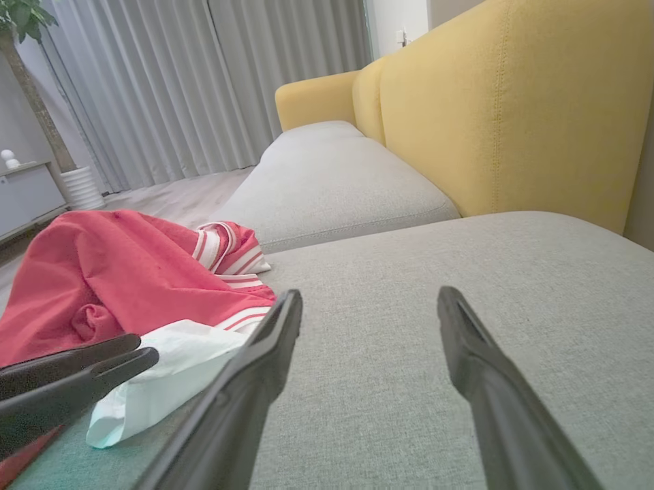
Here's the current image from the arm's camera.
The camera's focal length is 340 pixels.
- camera range to pixel <201, 373>: 24.7 centimeters
- range to pixel <44, 124>: 295.5 centimeters
- farther one between pixel <230, 269> and pixel <571, 283>: Pixel <230, 269>
- sensor-to-pixel <582, 120> distance: 51.3 centimeters
- pixel <394, 126>-to-pixel <174, 116> depth gap: 222.7 centimeters
- distance from pixel <174, 116> to pixel <394, 126>: 293.4 centimeters
- Euclidean pixel <230, 269>–pixel <201, 373>: 15.4 centimeters
- 3D distance between pixel <44, 124> and pixel <571, 283>: 378.9 centimeters
